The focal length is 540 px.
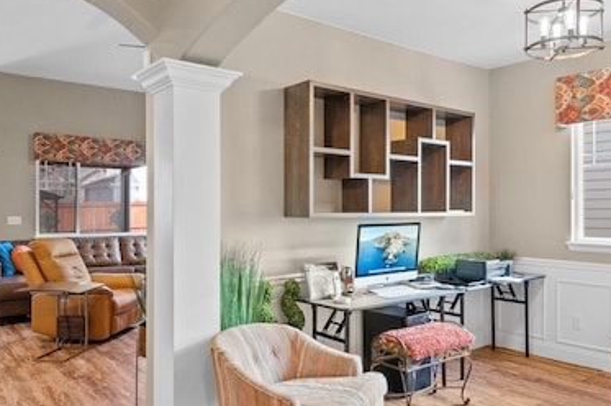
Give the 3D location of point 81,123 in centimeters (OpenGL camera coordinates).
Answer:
(-296, 105, -732)

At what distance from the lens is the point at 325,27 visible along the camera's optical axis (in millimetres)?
4000

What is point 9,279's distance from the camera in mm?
6152

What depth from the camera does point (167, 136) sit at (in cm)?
283

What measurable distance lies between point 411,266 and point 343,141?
1.20 m

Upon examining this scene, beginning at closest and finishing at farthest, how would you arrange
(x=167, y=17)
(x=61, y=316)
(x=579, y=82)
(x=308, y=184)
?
(x=167, y=17) → (x=308, y=184) → (x=579, y=82) → (x=61, y=316)

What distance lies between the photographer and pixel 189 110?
9.24 ft

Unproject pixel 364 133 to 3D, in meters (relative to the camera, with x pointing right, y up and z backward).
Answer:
(0.45, 0.53, -4.07)

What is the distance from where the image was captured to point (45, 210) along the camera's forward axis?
719cm

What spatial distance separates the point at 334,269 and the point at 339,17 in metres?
1.80

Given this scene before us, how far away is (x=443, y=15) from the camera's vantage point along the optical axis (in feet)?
12.4

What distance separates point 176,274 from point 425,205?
2385 millimetres

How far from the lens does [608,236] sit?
4.36m

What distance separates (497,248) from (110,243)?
16.3 feet

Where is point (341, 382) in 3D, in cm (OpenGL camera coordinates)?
(18, -90, -269)

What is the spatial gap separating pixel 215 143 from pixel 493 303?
10.8 feet

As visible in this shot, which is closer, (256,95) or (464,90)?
(256,95)

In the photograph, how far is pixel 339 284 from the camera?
372cm

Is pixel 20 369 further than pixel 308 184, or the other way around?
pixel 20 369

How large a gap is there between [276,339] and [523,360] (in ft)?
8.76

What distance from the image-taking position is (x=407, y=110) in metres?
4.34

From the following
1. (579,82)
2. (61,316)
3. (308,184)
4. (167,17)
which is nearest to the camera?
(167,17)

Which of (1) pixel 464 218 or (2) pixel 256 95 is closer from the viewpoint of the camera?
(2) pixel 256 95
